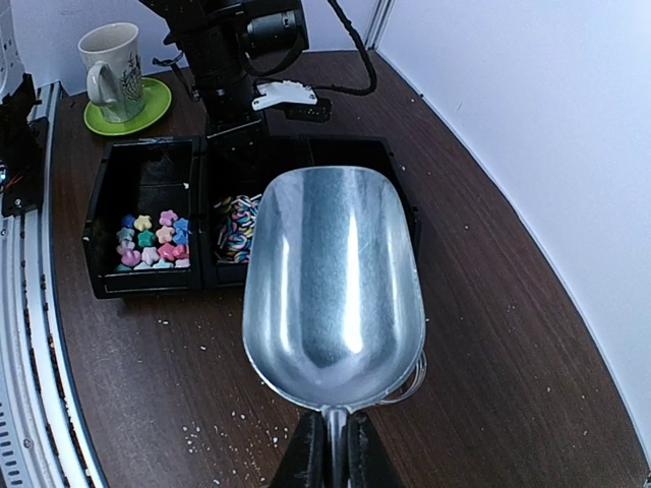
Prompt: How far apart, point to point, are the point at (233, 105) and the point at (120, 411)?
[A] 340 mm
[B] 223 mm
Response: A

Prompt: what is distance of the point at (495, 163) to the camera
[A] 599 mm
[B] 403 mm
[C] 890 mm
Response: A

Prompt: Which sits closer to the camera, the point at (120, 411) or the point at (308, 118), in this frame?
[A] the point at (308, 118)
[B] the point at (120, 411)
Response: B

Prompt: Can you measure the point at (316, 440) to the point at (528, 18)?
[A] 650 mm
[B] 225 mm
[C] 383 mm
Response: A

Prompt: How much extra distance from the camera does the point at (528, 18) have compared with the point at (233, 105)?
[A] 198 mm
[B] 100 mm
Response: B

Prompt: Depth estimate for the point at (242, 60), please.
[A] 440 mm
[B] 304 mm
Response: B

